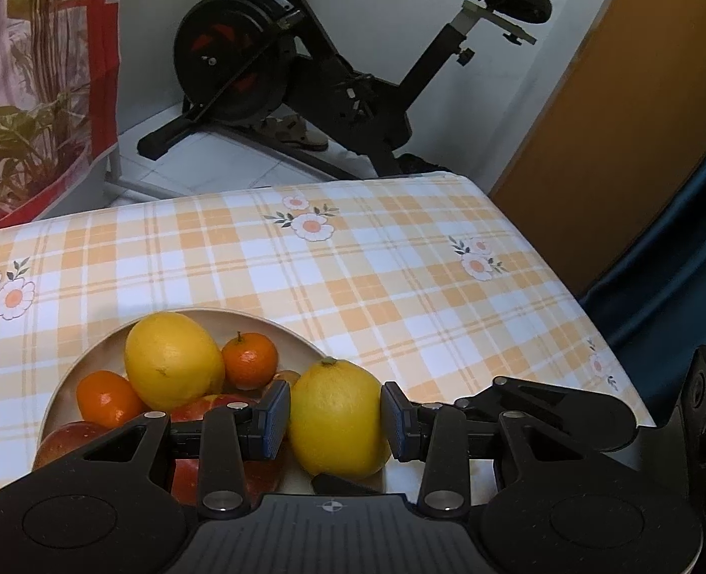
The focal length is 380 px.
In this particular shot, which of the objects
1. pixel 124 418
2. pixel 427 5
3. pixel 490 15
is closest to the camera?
pixel 124 418

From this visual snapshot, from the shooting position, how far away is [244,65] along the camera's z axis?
0.975 metres

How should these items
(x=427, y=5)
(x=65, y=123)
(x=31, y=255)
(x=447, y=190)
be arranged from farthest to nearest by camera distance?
(x=427, y=5) > (x=65, y=123) > (x=447, y=190) > (x=31, y=255)

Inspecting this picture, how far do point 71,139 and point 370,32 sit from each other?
97.2 centimetres

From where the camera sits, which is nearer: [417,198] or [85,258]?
[85,258]

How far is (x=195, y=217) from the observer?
12.21 inches

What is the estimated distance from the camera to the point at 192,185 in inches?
41.11

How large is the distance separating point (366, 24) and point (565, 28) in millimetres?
656

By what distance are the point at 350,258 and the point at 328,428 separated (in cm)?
20.6

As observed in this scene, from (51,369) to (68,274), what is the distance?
0.273 ft

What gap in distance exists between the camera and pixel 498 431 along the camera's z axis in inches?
3.64

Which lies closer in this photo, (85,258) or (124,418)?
(124,418)

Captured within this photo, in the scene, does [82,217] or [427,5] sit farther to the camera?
[427,5]

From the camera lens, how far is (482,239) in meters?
0.414

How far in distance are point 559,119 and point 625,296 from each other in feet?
1.381

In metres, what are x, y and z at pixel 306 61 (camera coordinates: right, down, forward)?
(-0.128, -0.660, 0.955)

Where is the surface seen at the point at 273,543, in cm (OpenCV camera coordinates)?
(-1.2, 4.1, 4.9)

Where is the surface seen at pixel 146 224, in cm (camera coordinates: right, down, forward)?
(-17.8, -5.5, 28.8)

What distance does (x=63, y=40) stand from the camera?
0.420 meters

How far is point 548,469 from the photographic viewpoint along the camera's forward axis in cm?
6.5

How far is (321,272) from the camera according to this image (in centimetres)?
31.1

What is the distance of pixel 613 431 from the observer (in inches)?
5.61

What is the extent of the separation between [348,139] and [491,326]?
3.012 ft
